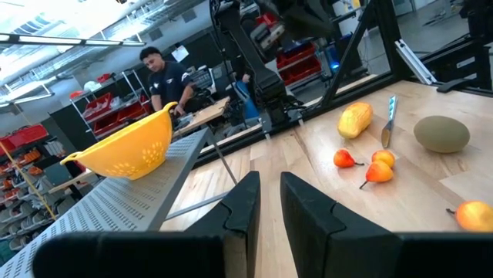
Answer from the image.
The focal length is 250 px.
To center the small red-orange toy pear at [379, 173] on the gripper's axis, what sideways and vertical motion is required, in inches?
Shift 7 inches right and 4 inches down.
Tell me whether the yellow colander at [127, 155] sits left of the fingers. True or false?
True
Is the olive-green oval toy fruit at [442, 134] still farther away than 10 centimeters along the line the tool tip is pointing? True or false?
True
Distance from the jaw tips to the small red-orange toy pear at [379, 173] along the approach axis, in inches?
9 inches forward.
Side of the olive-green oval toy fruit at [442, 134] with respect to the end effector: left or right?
Going by the photo, right.
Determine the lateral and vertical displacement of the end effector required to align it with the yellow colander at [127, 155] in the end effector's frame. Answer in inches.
Move the gripper 7 inches left and 3 inches down.
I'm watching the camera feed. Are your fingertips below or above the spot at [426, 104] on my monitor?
The fingertips appear below the spot at [426, 104] in the photo.
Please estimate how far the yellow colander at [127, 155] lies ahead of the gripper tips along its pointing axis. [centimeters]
Approx. 22 centimeters.
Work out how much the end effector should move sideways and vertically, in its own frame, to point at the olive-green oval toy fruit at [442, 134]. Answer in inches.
It's 10 inches right and 2 inches down.
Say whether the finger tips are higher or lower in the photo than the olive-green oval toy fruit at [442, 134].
In the photo, the finger tips appear lower than the olive-green oval toy fruit at [442, 134].
